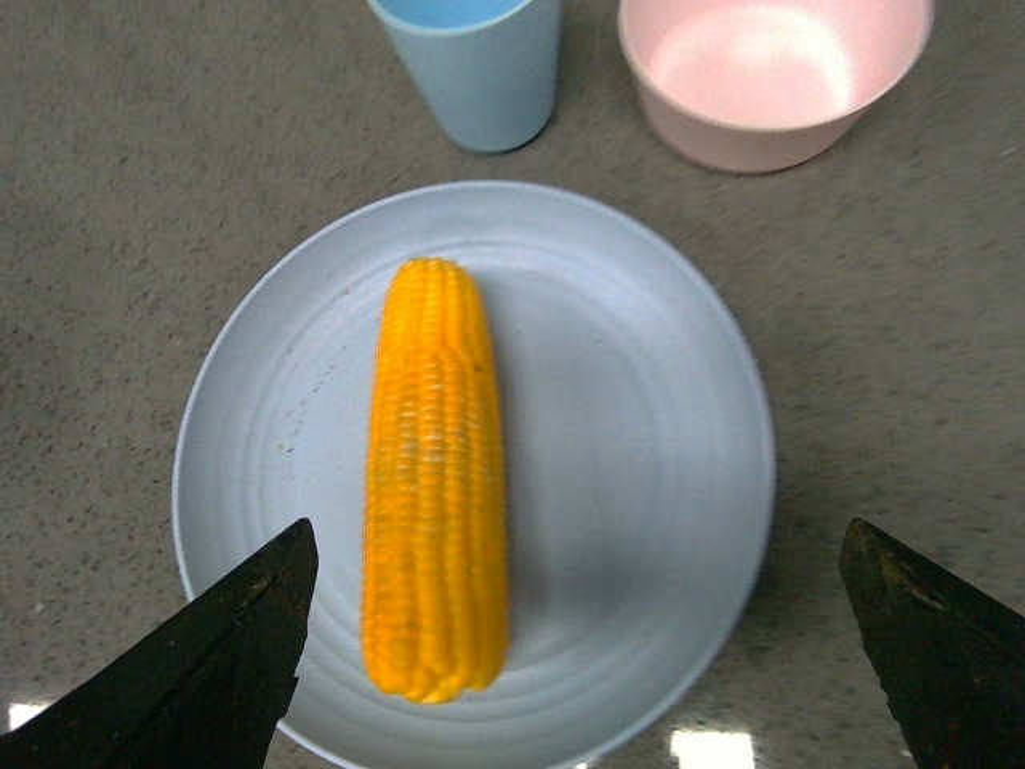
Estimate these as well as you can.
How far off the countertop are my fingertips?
0.149m.
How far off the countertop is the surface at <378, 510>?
0.051m.
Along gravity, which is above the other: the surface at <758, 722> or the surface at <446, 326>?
The surface at <446, 326>.
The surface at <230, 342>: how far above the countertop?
0.032m.
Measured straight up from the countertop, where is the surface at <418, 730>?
0.015m.
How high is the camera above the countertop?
0.251m.
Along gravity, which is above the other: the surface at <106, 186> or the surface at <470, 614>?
The surface at <470, 614>.
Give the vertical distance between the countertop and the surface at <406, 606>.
0.054m.
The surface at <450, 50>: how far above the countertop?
0.073m.
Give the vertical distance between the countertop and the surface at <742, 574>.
0.024m.
